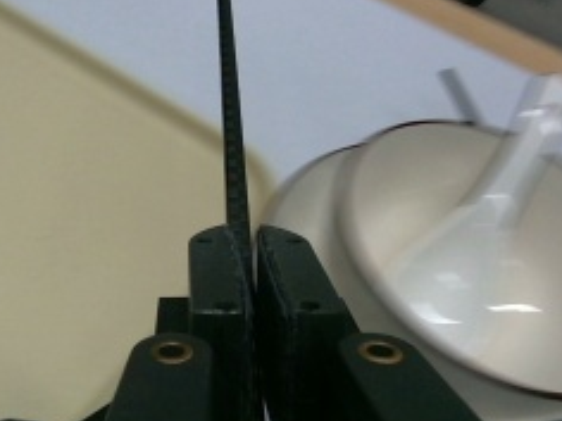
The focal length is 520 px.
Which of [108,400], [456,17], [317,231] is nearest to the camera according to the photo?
[108,400]

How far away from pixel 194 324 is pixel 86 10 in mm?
314

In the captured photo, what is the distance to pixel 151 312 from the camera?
208mm

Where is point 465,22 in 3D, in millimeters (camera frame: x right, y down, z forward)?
(146, -151, 454)

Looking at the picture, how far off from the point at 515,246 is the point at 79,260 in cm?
17.8

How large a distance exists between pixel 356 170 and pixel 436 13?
0.31 metres

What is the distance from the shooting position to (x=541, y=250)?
216 millimetres

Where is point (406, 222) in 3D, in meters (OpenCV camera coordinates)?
(0.050, 0.005, 0.224)

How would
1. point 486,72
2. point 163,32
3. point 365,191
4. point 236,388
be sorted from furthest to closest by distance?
point 486,72
point 163,32
point 365,191
point 236,388

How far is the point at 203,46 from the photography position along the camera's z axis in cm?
33.3

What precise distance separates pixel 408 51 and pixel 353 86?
0.07 metres

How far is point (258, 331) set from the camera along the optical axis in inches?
3.65

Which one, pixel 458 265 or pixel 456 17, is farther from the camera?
pixel 456 17

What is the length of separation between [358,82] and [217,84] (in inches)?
3.68

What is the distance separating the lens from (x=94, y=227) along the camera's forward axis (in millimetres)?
227

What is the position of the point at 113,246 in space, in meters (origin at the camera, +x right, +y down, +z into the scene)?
(-0.075, 0.016, 0.223)

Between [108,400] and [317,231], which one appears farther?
[317,231]

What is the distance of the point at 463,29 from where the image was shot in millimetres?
443

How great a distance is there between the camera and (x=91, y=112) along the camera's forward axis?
0.886 feet

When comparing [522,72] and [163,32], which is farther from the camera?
[522,72]

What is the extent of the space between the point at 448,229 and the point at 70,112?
0.19m

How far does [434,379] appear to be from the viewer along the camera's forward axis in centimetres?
6.7

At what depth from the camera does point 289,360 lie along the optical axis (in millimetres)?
77
